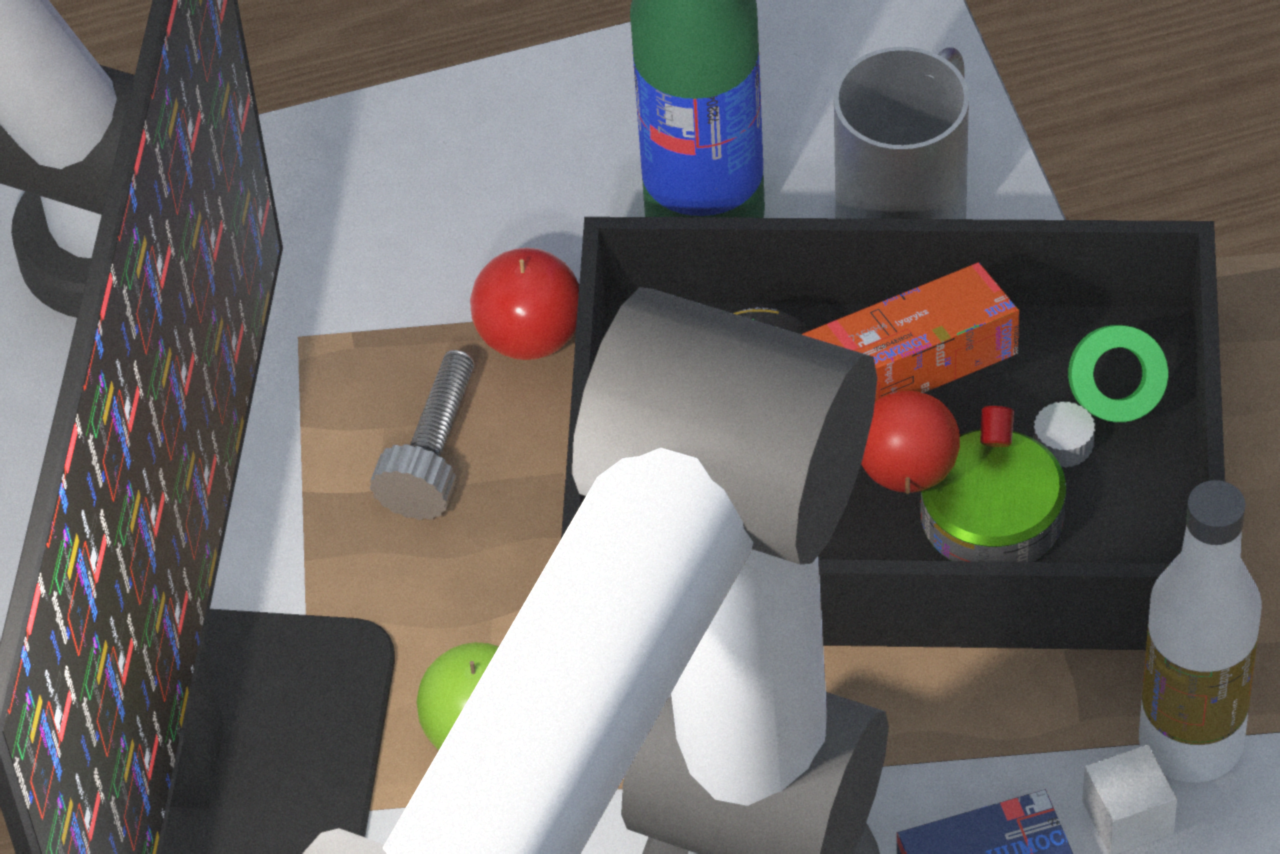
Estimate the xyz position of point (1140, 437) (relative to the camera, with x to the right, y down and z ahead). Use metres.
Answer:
(0.300, 0.006, 2.525)

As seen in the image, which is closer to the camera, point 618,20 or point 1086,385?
point 1086,385

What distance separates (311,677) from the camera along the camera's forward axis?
244.3cm

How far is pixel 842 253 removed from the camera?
8.387 feet

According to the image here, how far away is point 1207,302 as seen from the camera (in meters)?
2.492

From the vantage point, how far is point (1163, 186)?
3.847 m

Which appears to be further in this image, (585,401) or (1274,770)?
(1274,770)

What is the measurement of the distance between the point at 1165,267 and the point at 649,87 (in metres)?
0.332

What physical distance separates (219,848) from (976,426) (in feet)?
1.724

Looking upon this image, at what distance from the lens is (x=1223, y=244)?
3.804 metres

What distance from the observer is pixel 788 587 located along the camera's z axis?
2.029 metres

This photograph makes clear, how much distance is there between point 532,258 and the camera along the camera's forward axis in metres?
2.554

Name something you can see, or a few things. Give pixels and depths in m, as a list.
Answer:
- cap [1065, 432]: 2.509 m

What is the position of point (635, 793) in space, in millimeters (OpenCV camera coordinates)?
(-2, 193, 2210)

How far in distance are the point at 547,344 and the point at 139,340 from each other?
0.491 meters

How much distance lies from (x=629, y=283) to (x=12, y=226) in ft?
1.278

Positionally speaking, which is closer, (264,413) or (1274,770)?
(1274,770)

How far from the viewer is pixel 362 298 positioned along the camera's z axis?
2.622 m
